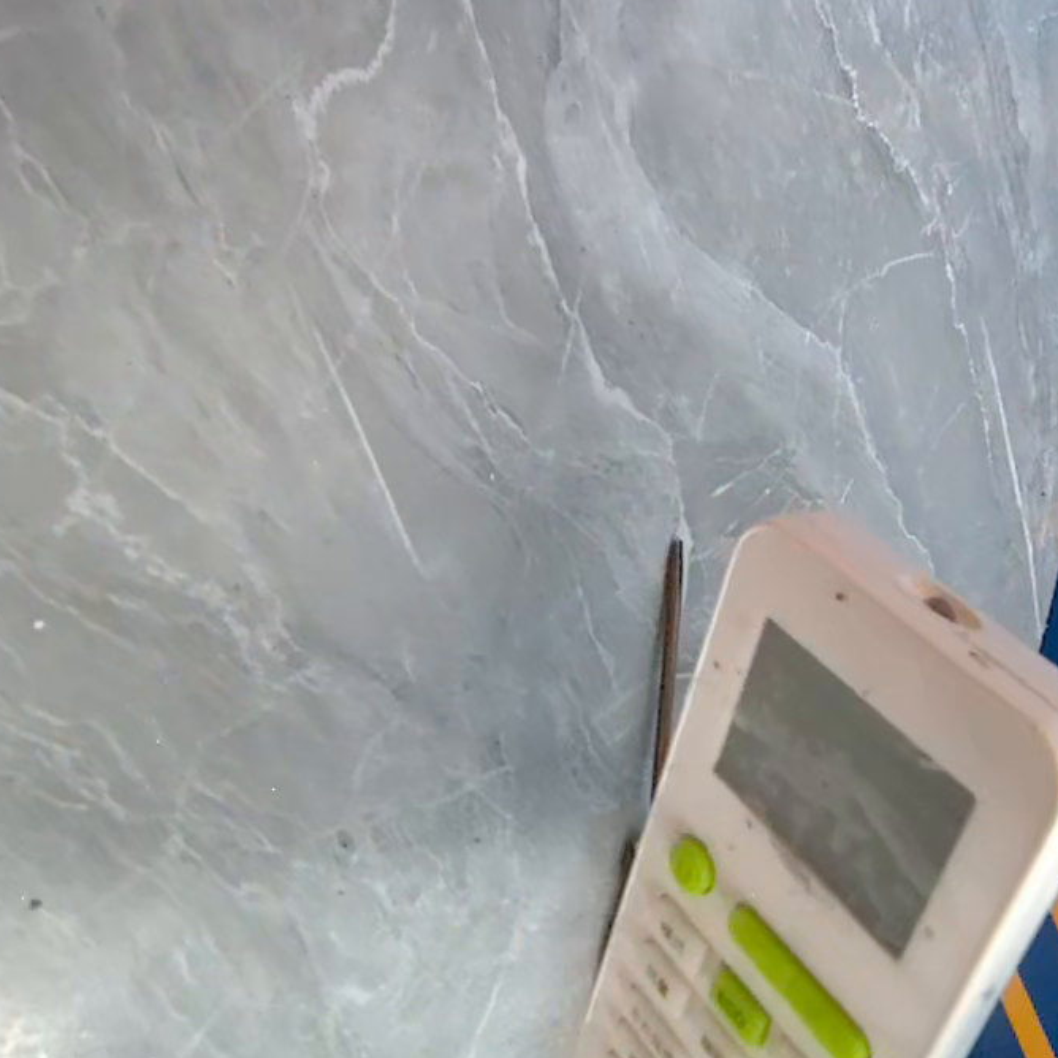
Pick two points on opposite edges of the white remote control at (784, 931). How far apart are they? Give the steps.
Real span ≈ 5.6 cm
Edge pixels: (637, 848), (973, 1038)
Span in pixels = √((973 - 637)² + (1038 - 848)²) = 386 px
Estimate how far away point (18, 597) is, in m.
0.206
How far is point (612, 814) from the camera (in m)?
0.359
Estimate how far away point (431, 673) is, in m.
0.287
